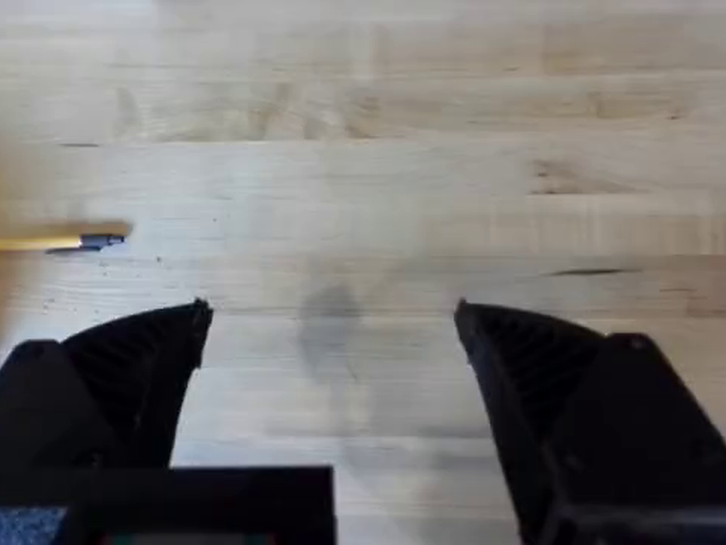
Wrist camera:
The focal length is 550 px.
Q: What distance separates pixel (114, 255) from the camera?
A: Approximately 42.8 cm
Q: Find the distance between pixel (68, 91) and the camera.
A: Approximately 43.5 cm
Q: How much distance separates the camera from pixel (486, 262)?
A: Approximately 41.9 cm
